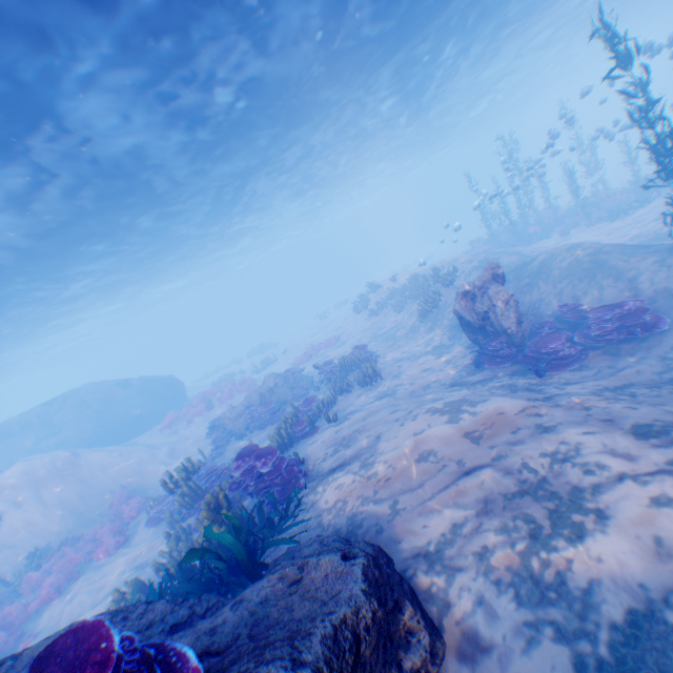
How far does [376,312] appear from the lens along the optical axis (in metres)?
25.2

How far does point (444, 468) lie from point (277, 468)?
4187 millimetres

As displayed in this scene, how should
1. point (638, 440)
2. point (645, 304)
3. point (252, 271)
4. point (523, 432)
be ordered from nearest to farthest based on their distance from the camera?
point (638, 440), point (523, 432), point (645, 304), point (252, 271)

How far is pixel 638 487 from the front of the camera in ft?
11.9

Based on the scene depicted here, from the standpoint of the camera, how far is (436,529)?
14.3 ft

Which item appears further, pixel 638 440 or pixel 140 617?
pixel 638 440

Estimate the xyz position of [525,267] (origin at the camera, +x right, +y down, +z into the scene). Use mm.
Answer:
(7152, -2610, 12750)

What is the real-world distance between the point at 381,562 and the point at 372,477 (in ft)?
7.26

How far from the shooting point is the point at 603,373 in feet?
25.7

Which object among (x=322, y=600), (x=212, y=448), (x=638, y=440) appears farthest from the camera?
(x=212, y=448)

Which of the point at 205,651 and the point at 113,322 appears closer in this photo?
the point at 205,651

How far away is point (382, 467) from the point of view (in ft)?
20.3

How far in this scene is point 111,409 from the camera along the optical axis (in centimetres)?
2592

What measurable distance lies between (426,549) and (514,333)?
7.68 metres

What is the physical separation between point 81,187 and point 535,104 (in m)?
67.6

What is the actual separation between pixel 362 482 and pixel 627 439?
158 inches

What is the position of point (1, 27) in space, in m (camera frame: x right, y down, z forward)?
(-6.98, -6.43, 7.01)

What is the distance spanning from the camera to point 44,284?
2123 centimetres

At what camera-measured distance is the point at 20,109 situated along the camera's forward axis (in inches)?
354

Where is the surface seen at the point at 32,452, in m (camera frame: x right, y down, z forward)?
(-22.00, 8.40, 24.31)

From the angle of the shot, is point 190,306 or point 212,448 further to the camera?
point 190,306

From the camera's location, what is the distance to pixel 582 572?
3.18m

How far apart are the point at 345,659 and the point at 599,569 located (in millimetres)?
2481
